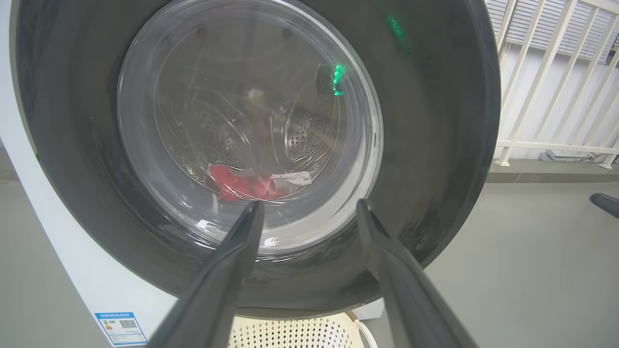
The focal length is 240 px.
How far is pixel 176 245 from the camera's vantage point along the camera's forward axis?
34.9 cm

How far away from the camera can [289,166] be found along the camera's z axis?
1.402 feet

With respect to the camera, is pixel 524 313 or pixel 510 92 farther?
pixel 510 92

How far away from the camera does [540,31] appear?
1136 millimetres

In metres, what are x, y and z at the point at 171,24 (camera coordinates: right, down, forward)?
(-0.159, -0.187, 0.260)

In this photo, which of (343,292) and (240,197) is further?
(240,197)

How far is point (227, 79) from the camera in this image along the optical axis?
32.9 cm

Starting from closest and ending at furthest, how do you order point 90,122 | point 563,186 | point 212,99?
point 90,122 < point 212,99 < point 563,186

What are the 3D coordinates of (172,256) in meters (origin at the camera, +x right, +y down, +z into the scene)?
(-0.207, 0.106, 0.348)

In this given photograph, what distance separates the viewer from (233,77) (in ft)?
1.073

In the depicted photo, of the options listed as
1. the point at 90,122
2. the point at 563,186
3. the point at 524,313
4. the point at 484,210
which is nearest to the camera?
the point at 90,122

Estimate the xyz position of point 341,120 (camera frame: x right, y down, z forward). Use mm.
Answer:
(47, -101, 354)

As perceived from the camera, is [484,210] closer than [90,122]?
No

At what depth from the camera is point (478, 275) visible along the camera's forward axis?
0.781 metres

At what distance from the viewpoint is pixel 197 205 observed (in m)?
0.374

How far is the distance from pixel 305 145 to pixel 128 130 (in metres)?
0.251

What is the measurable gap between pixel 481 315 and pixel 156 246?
82.0cm

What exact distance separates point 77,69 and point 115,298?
15.14 inches

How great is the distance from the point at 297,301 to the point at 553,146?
6.919 feet

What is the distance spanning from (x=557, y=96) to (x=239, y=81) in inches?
76.57

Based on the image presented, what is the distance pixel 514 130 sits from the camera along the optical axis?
1.425 metres

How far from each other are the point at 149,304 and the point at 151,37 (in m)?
0.442

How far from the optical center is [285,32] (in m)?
0.290
